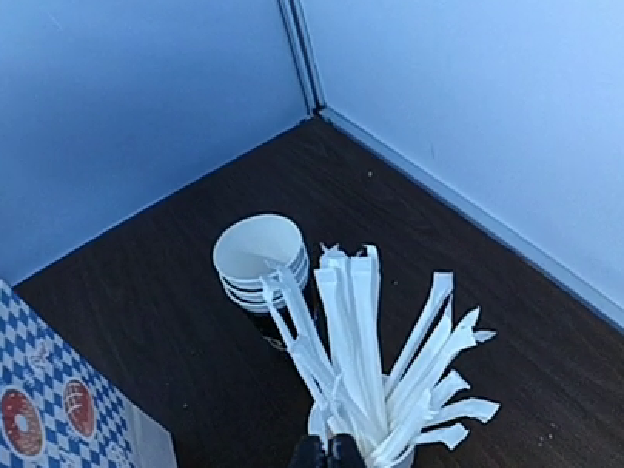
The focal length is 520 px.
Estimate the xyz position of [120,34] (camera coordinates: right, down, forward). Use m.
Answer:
(-0.284, -0.289, 0.698)

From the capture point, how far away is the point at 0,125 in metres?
0.666

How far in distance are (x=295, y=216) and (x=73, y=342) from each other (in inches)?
13.96

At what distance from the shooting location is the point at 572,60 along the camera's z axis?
41.8 centimetres

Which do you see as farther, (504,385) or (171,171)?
(171,171)

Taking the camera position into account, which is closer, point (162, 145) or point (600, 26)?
point (600, 26)

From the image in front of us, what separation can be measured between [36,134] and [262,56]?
0.396m

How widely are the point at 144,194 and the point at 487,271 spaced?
22.66 inches

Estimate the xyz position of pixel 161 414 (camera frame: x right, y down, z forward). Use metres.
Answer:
(-0.168, 0.206, 0.551)

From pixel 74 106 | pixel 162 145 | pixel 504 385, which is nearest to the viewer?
pixel 504 385

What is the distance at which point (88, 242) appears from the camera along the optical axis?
30.93 inches

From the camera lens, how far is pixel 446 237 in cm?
64.4

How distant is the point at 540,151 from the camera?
1.712 feet

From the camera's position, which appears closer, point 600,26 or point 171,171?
point 600,26

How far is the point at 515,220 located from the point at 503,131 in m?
0.126

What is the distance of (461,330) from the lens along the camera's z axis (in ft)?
0.965

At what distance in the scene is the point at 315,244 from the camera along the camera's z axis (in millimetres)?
689

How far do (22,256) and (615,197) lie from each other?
2.825ft

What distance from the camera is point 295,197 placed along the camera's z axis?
0.759 metres

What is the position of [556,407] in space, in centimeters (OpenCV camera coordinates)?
(23.8, 17.5, 45.8)

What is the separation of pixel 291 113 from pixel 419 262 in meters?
0.440

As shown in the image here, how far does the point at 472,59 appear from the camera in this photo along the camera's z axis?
0.538m

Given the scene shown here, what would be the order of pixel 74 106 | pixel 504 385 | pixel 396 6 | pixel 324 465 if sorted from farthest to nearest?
pixel 74 106, pixel 396 6, pixel 504 385, pixel 324 465
